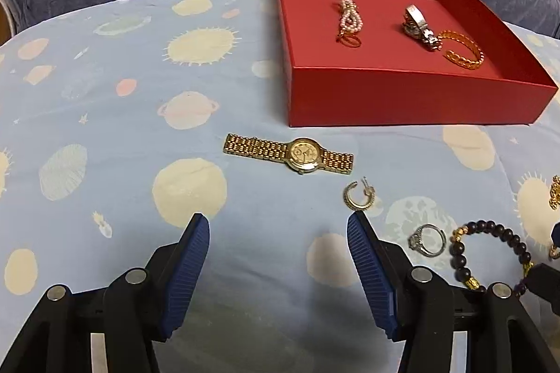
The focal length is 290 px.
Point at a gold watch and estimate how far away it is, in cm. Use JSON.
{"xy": [301, 155], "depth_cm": 17.0}
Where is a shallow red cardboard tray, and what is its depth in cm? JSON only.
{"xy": [390, 81], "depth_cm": 15.8}
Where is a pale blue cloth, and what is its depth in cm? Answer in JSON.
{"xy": [278, 351], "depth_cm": 10.9}
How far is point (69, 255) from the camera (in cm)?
12.9
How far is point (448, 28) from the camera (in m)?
0.29
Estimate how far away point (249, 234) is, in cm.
14.6
